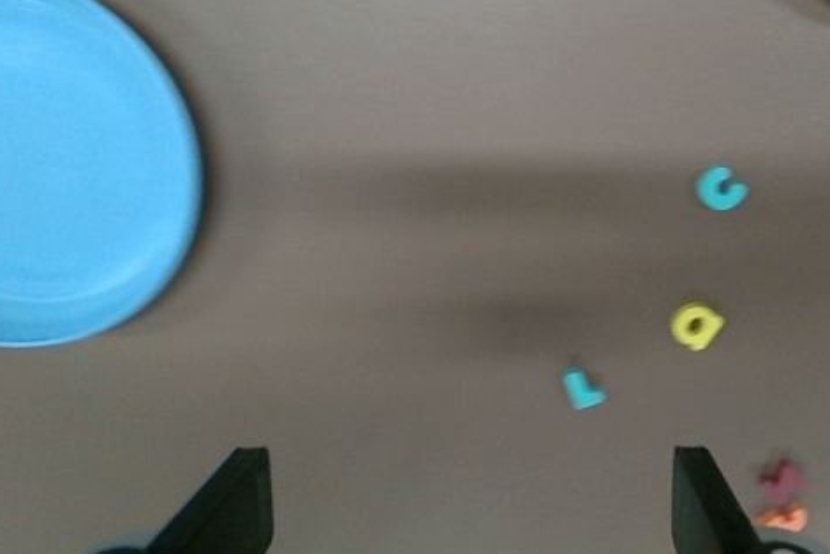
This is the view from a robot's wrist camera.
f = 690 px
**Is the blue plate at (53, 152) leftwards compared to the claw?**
Yep

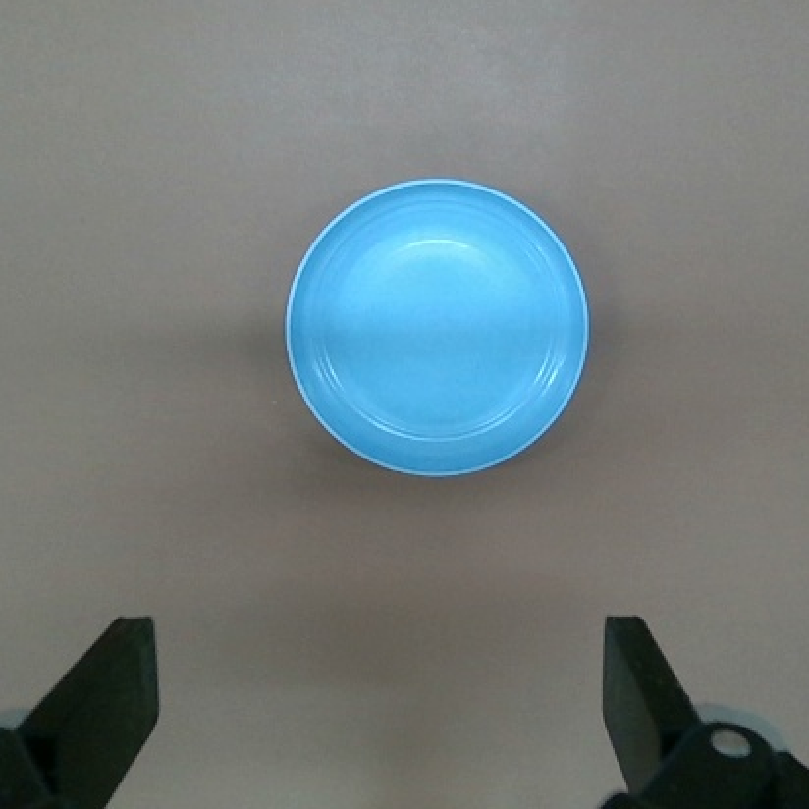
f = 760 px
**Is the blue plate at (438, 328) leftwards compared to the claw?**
Nope

